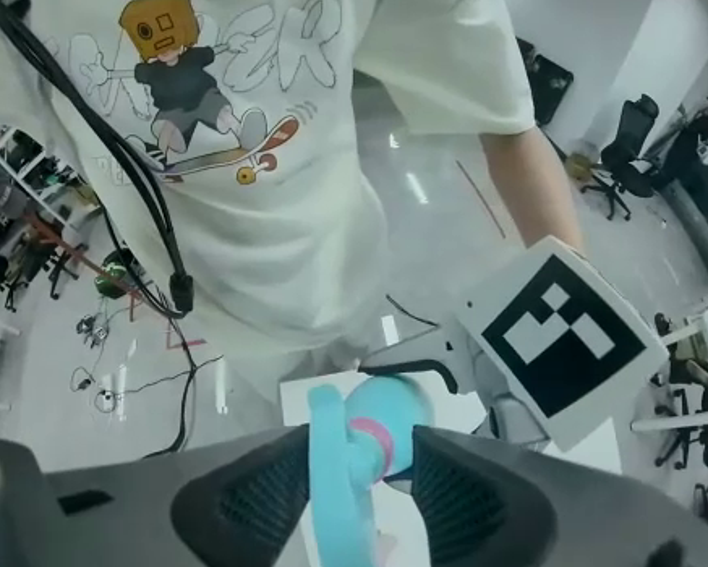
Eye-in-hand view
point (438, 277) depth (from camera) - 153cm
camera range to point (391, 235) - 171cm
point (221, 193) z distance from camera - 18cm
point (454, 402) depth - 46cm
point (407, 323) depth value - 141cm
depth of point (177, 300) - 21cm
